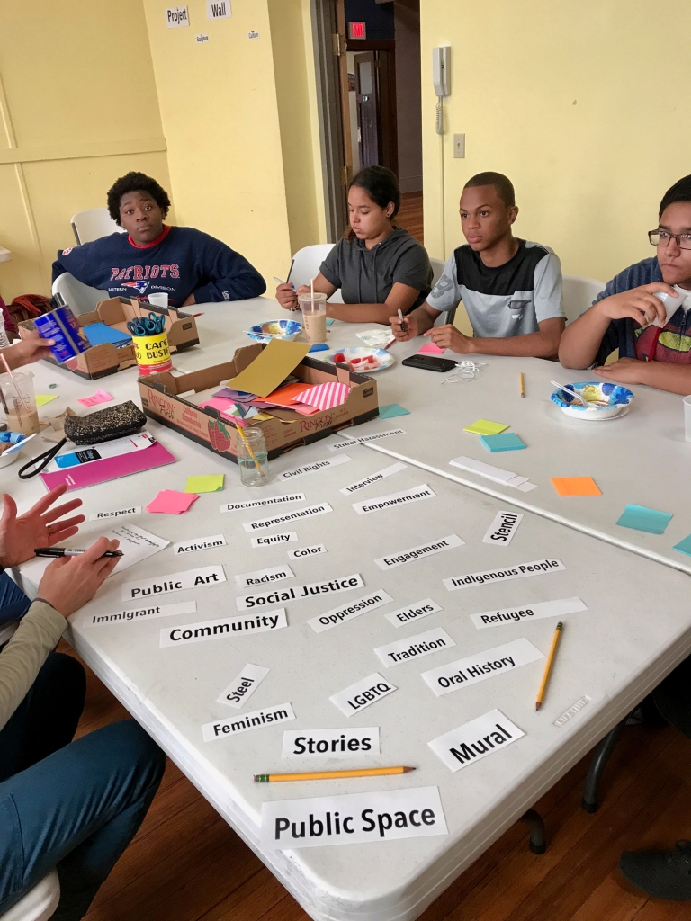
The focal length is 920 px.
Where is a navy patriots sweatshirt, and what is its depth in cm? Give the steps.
Pixel: (163, 267)
Edges: (56, 260), (263, 278)
Span in the image = √((263 − 56)² + (278 − 260)²) = 208 px
Actual span ≈ 65.7 cm
Distance = focal length × actual span / span in the image = 920 × 65.7 / 208 = 290.6 cm
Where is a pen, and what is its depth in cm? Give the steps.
Pixel: (69, 551)
Edges: (33, 550), (121, 552)
Span in the image = √((121 − 33)² + (552 − 550)²) = 88 px
Actual span ≈ 13.9 cm
Distance = focal length × actual span / span in the image = 920 × 13.9 / 88 = 145.3 cm
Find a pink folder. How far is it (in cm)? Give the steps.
Pixel: (110, 468)
Edges: (44, 483), (171, 454)
Span in the image = √((171 − 44)² + (483 − 454)²) = 130 px
Actual span ≈ 23.8 cm
Distance = focal length × actual span / span in the image = 920 × 23.8 / 130 = 168.4 cm
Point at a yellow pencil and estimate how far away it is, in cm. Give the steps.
Pixel: (327, 775)
Edges: (255, 779), (413, 770)
Span in the image = √((413 − 255)² + (779 − 770)²) = 158 px
Actual span ≈ 18.5 cm
Distance = focal length × actual span / span in the image = 920 × 18.5 / 158 = 107.7 cm
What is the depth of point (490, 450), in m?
1.647
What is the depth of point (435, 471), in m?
1.589
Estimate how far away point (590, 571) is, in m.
1.319
